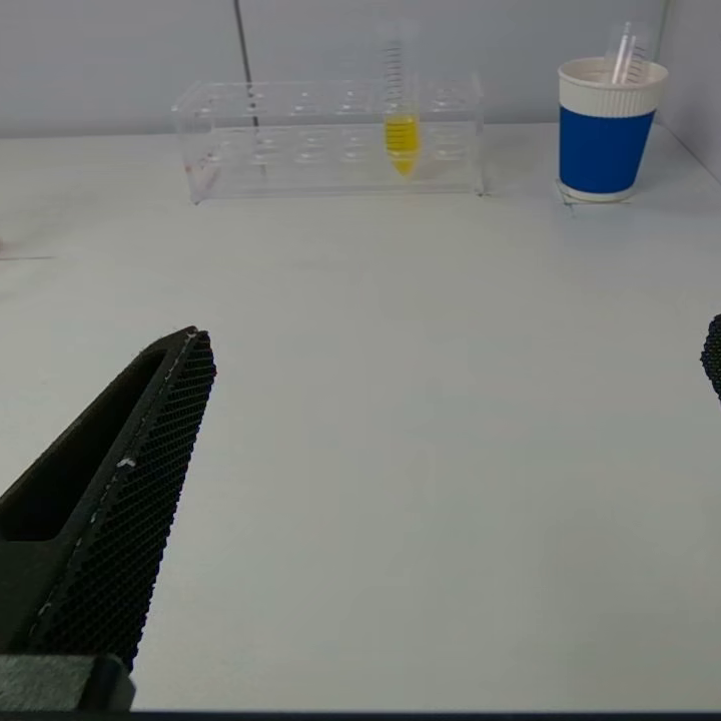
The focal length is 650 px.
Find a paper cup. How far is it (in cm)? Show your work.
Pixel: (606, 111)
Edges: (613, 85), (613, 200)
Size in pixels = 200 - 85 = 115 px
Real size ≈ 8.4 cm
Depth = focal length × real size / size in pixels = 650 × 8.4 / 115 = 47.5 cm
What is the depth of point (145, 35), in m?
0.623
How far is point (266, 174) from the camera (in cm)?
53.6
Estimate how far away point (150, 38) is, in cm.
62.5
